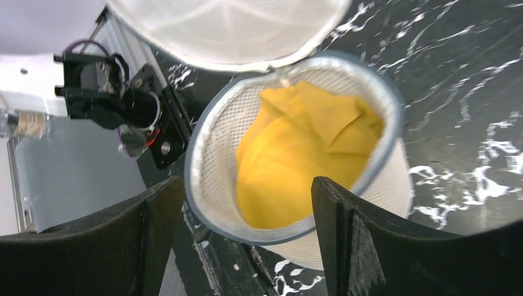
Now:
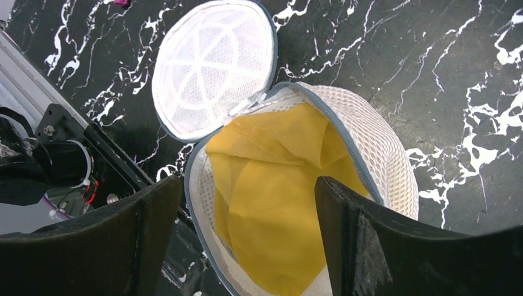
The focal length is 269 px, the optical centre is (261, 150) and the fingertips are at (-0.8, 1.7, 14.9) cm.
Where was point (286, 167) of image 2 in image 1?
[305, 135]
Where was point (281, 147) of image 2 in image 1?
[309, 118]
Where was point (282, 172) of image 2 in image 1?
[300, 138]
